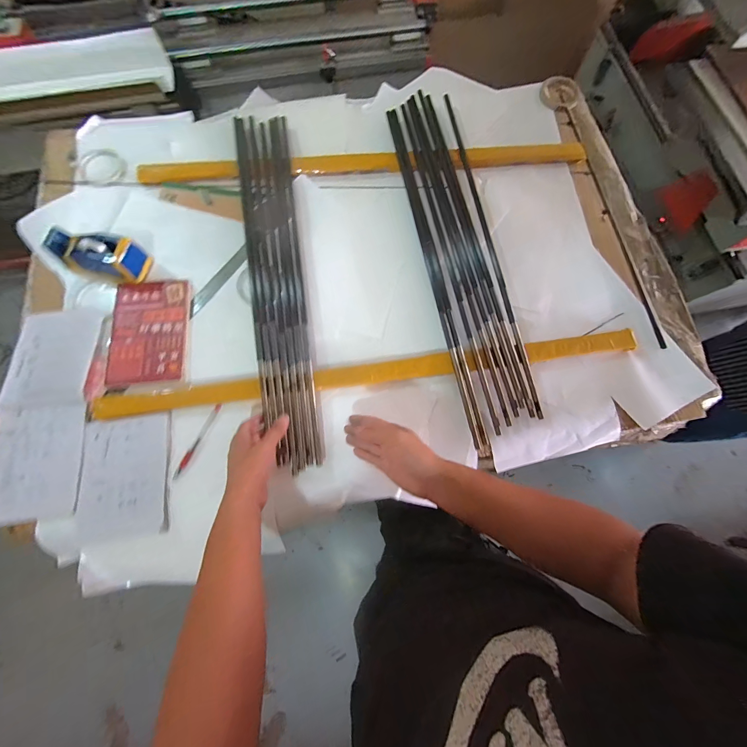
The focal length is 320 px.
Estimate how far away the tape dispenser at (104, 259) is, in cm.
59.4
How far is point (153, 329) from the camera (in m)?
0.587
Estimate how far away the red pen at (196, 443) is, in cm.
54.3
